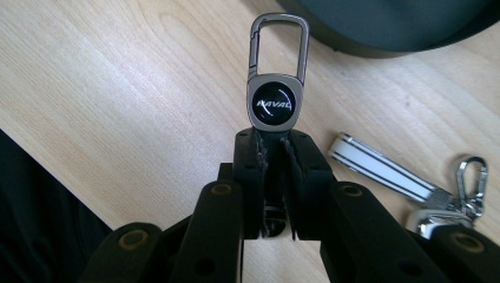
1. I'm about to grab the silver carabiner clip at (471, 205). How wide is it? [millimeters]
Side to side, the width of the silver carabiner clip at (471, 205) is about 19 mm.
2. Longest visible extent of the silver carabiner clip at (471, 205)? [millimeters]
At full length, the silver carabiner clip at (471, 205) measures close to 40 mm.
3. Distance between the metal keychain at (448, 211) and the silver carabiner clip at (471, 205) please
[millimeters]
The metal keychain at (448, 211) and the silver carabiner clip at (471, 205) sit about 21 mm from each other.
